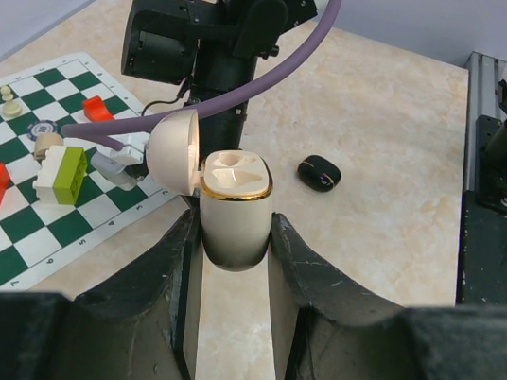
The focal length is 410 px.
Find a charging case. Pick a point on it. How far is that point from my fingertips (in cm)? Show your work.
Where the fingertips would meet: pixel (233, 224), depth ≈ 14.9 cm
Charging case: pixel (231, 181), depth ≈ 11.8 cm
Forward = object depth - fingertip depth = 11.8 - 14.9 = -3.1 cm
Right of the fingertips ≈ -0.1 cm
Down from the fingertips ≈ -1.6 cm
Total distance = √(forward² + right² + down²) = √((-3.1)² + (-0.1)² + (-1.6)²) = 3.5 cm
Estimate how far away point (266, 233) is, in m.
0.124
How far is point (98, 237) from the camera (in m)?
0.448
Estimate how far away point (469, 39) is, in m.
0.792
